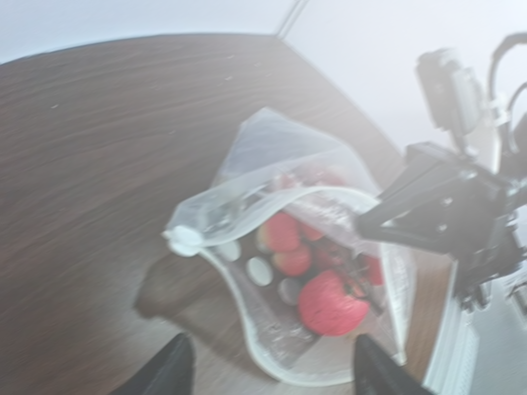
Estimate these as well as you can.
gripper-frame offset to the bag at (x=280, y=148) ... 0.6 centimetres to the right; 3.0 centimetres up; 19.5 centimetres forward
